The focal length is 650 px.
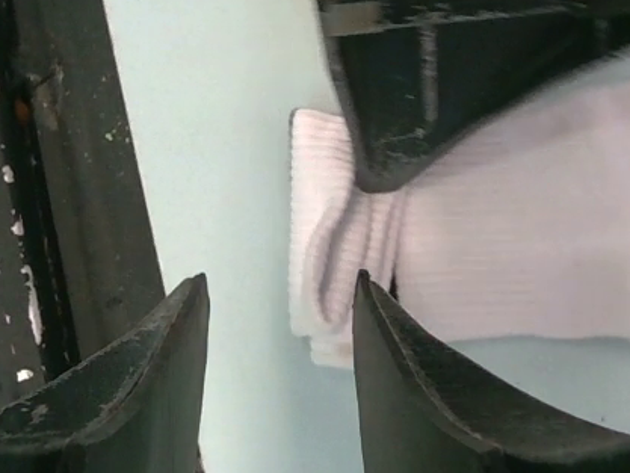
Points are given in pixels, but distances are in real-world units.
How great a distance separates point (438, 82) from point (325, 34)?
0.039 m

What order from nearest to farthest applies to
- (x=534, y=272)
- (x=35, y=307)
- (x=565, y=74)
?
(x=565, y=74) < (x=35, y=307) < (x=534, y=272)

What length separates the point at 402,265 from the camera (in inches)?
8.56

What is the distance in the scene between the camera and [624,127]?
0.236 m

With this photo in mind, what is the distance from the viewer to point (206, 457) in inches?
8.15

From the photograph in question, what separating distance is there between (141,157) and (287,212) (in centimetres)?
5.3

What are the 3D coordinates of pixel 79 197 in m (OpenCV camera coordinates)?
(-0.080, -0.013, 0.217)

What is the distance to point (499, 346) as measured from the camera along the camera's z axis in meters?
0.222

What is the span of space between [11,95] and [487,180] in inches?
6.56

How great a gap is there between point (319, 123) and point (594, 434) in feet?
0.527

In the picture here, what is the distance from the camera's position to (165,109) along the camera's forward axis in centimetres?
22.0

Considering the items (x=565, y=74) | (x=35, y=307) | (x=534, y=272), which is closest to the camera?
(x=565, y=74)

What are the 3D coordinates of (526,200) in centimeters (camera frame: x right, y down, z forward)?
(7.3, -1.3, 22.7)

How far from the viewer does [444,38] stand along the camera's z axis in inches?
6.19

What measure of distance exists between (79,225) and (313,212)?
79 millimetres

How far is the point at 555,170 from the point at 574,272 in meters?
0.036

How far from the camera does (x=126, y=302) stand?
21.4 centimetres

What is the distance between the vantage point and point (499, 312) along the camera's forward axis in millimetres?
220

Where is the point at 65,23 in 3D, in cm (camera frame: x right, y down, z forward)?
(-8.8, -7.6, 22.5)

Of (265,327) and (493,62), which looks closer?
(493,62)

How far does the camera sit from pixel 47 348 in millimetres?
205

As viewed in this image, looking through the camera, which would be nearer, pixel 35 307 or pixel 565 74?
pixel 565 74

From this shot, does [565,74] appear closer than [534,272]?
Yes
